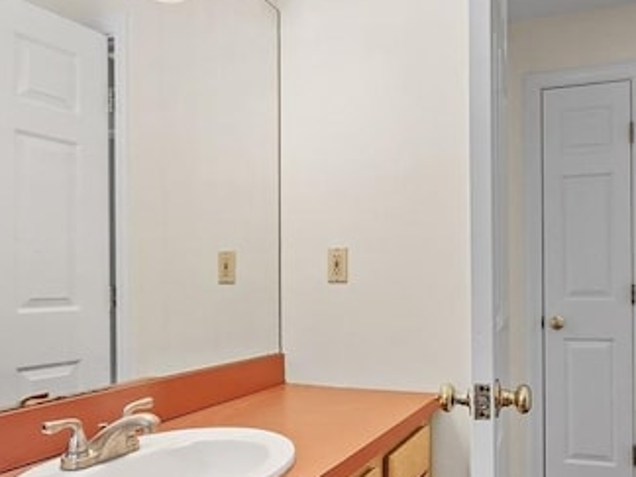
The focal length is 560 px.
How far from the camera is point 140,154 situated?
1470mm

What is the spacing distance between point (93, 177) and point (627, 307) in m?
2.10

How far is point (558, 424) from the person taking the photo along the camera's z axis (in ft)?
7.79

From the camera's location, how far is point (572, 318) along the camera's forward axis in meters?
2.38

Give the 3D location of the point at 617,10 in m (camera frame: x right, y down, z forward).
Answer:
(1.35, -1.04, 2.37)

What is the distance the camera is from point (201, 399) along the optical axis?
60.2 inches

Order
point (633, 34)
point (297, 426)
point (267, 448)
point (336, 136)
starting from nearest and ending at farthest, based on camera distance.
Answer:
point (267, 448) → point (297, 426) → point (336, 136) → point (633, 34)

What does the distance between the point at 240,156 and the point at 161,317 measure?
1.80 feet

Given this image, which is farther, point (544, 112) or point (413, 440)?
point (544, 112)

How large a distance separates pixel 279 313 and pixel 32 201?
2.83ft

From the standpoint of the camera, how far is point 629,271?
225 centimetres

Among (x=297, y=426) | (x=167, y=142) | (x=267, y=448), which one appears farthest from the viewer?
(x=167, y=142)

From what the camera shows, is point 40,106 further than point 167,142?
No

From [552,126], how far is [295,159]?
4.36ft

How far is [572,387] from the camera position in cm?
235

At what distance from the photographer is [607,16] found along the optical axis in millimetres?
2396

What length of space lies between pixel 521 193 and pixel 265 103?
4.28 ft

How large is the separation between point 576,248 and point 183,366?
1778mm

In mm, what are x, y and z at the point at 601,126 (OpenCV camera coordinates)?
(1292, -516, 2368)

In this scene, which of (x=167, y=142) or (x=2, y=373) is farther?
(x=167, y=142)

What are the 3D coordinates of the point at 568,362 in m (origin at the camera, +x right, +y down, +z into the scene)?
(1.16, 0.57, 2.37)

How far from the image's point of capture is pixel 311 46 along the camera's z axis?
190 centimetres

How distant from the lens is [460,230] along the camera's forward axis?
1.62 meters
